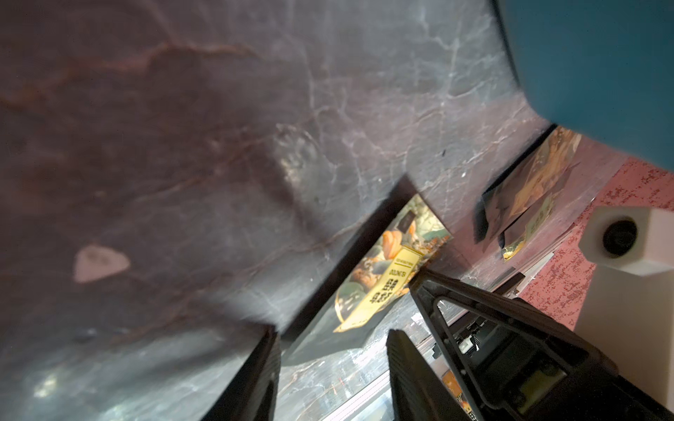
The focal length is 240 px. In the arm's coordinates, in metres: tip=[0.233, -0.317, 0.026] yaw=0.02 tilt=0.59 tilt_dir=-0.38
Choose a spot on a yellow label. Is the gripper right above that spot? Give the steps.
Yellow label: at (391, 281)
Spot straight below the gripper: (319, 315)
Gap right in the picture ≈ 0.042 m
Gap up in the picture ≈ -0.006 m (as if seen from straight overhead; perspective puts the point's pixel above the landing spot)
Picture right, in the arm's axes = (cos(yaw), sin(yaw)) = (cos(0.02), sin(0.02)) = (1.000, 0.020)
Picture up, in the arm's axes = (-sin(yaw), cos(yaw)) = (-0.020, 1.000)
Move = gap right × picture right + gap up × picture up = 0.042 × (1.000, 0.020) + (-0.006) × (-0.020, 1.000) = (0.042, -0.005) m
Goal = tip + move = (0.233, -0.317) + (0.042, -0.005) = (0.275, -0.322) m
Length of the move = √(0.042² + (-0.005)²) = 0.042 m
Lined up (within 0.02 m)? 0.042 ≥ 0.02, so no
